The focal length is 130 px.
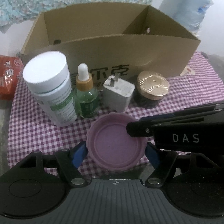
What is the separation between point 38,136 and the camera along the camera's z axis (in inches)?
8.11

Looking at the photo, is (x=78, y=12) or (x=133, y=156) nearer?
(x=133, y=156)

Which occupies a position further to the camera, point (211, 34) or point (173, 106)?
point (211, 34)

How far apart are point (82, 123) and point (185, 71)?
12.13 inches

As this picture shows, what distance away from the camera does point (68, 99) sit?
15.6cm

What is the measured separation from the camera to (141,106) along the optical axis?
23.6 cm

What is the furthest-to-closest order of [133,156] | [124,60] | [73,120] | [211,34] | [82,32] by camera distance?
[211,34] → [82,32] → [73,120] → [124,60] → [133,156]

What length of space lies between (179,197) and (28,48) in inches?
9.64

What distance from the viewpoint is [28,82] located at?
104mm

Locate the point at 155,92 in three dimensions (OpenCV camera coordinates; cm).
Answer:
(6.8, -3.1, 19.7)

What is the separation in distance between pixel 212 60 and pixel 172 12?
3.425 feet

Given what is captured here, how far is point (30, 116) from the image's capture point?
8.73 inches

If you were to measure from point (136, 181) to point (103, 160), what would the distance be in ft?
0.24

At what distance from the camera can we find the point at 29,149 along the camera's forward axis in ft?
0.63

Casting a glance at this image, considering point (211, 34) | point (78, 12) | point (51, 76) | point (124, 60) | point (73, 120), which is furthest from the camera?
point (211, 34)

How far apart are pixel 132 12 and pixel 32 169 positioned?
402mm

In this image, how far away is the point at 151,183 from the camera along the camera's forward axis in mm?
58

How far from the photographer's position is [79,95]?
0.17 metres

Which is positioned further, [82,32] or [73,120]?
[82,32]

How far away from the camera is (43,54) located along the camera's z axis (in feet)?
0.40

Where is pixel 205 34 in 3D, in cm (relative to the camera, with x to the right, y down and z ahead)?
(109.3, -94.0, 103.9)

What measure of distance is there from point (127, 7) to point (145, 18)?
66 mm

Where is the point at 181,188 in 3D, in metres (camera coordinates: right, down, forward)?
(0.035, 0.038, 0.049)
